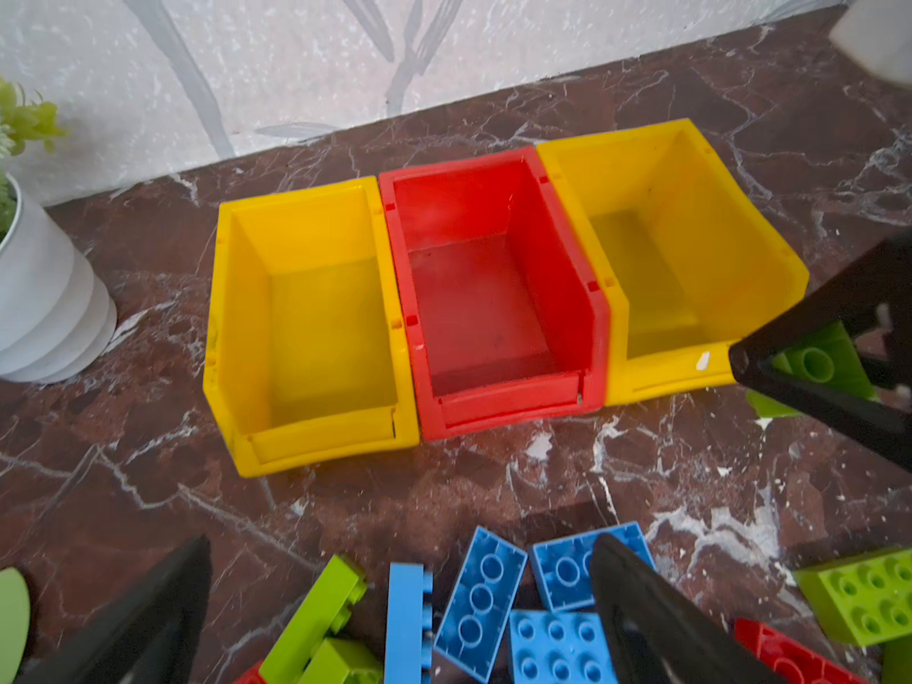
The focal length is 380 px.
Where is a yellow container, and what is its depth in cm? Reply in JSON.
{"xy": [308, 378], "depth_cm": 30.5}
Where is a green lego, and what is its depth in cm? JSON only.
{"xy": [334, 661], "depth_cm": 18.8}
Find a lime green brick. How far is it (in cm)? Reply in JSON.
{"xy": [323, 614], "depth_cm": 21.1}
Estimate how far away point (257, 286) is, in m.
0.317
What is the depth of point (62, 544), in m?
0.267
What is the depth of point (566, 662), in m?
0.201
